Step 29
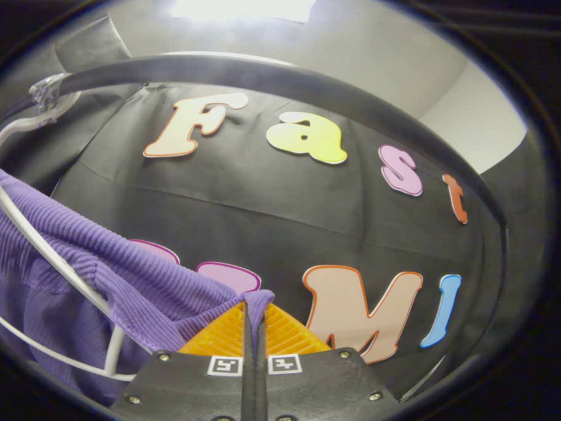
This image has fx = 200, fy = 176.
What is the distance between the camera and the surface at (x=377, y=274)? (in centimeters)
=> 37.3 centimetres.
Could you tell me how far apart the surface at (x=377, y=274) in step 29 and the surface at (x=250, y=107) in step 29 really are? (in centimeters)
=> 65.9 centimetres.
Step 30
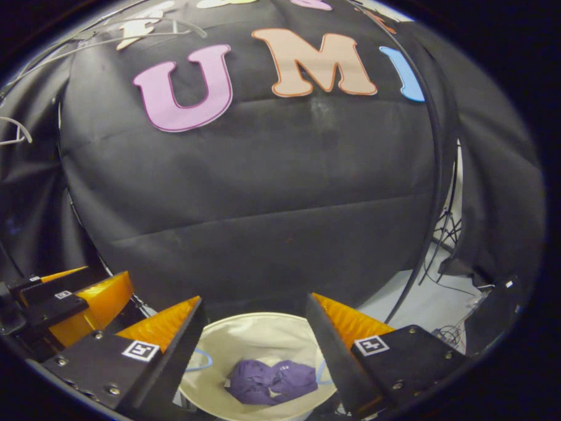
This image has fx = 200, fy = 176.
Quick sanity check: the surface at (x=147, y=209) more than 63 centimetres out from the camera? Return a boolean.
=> False
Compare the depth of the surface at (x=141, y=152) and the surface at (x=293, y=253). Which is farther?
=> The surface at (x=293, y=253).
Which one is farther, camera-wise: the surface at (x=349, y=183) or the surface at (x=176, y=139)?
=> The surface at (x=349, y=183).
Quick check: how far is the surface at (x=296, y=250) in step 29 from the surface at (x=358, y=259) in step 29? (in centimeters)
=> 13.8 centimetres.
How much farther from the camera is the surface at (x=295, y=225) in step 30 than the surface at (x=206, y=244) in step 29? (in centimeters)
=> 19.8 centimetres.
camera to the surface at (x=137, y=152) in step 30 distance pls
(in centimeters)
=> 40.2 centimetres.
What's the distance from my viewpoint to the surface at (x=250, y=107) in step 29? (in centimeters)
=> 57.8 centimetres.
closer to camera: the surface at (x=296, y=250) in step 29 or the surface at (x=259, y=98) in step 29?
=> The surface at (x=296, y=250) in step 29.
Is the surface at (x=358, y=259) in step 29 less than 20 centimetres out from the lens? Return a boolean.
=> False
